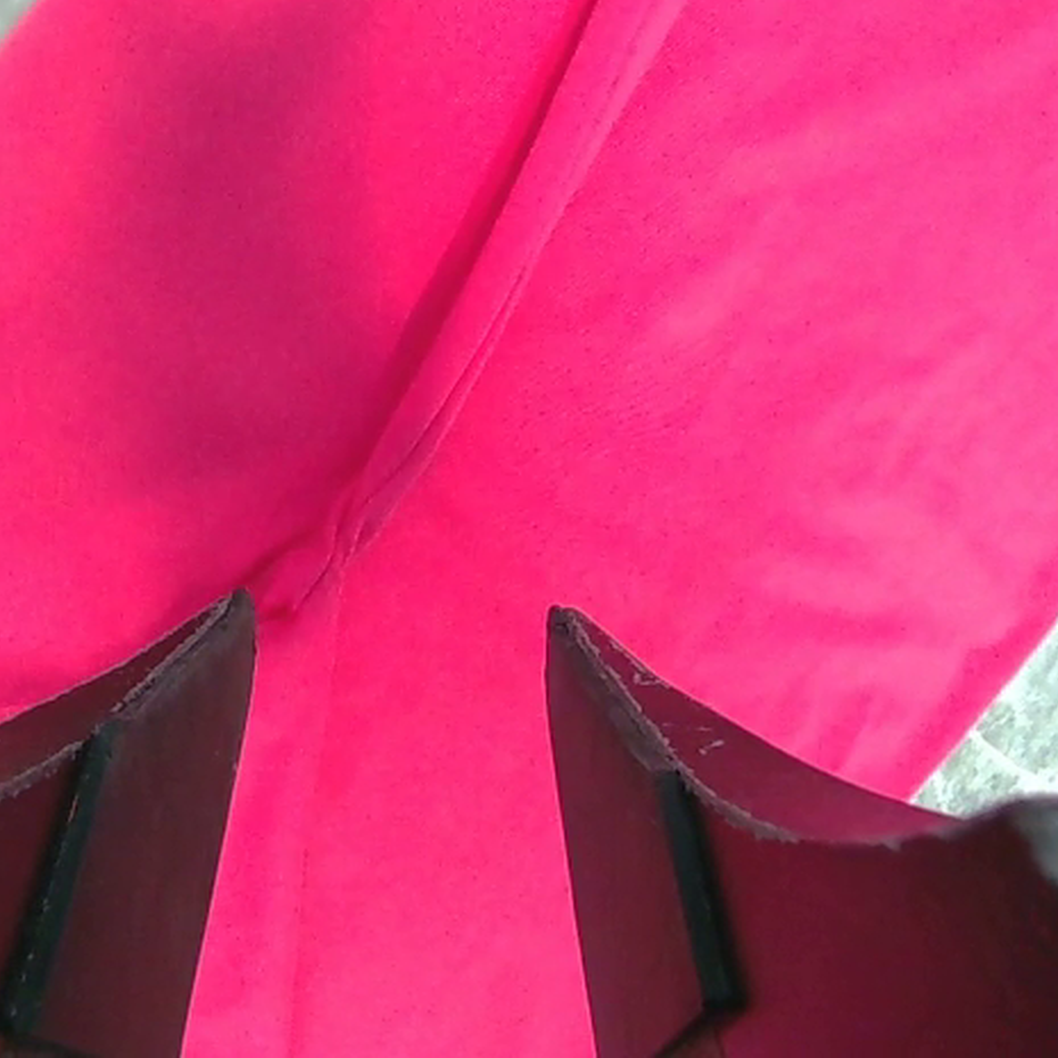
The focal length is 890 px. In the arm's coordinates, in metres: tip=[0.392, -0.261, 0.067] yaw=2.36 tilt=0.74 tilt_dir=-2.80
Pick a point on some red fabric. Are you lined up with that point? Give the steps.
Red fabric: pixel (706, 308)
Going straight down, the gripper lands at: (326, 553)
Gap right in the image ≈ 0.096 m
Gap up in the image ≈ 0.053 m
Image right, in the arm's axes = (cos(yaw), sin(yaw)) = (cos(2.36), sin(2.36)) = (-0.710, 0.704)
Image up, in the arm's axes = (-sin(yaw), cos(yaw)) = (-0.704, -0.710)
Move = gap right × image right + gap up × image up = 0.096 × (-0.710, 0.704) + 0.053 × (-0.704, -0.710) = (-0.105, 0.030) m
New position = tip + move = (0.392, -0.261) + (-0.105, 0.030) = (0.287, -0.231) m
Distance to move = √((-0.105)² + 0.030²) = 0.109 m
Lined up (within 0.02 m)? 0.109 ≥ 0.02, so no
